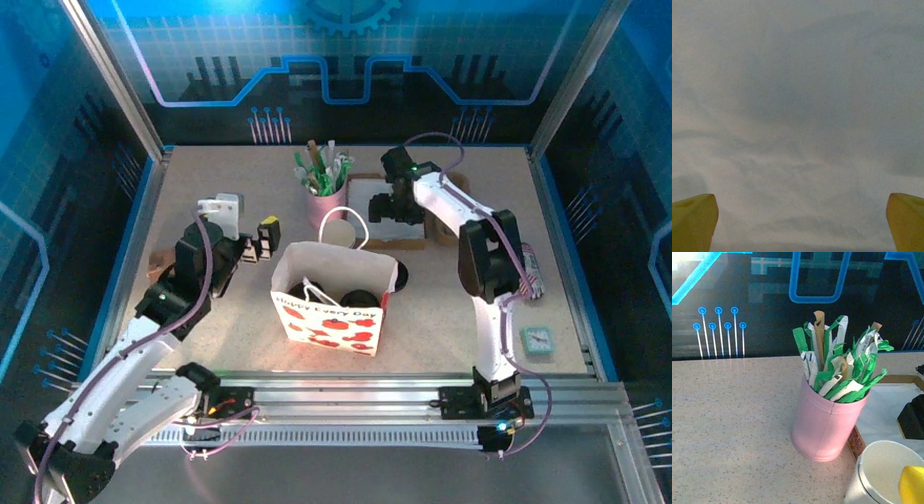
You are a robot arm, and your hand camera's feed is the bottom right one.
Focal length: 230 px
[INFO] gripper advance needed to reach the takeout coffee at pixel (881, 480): 7in.
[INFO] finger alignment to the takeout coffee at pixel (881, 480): Right 6in, down 8in.
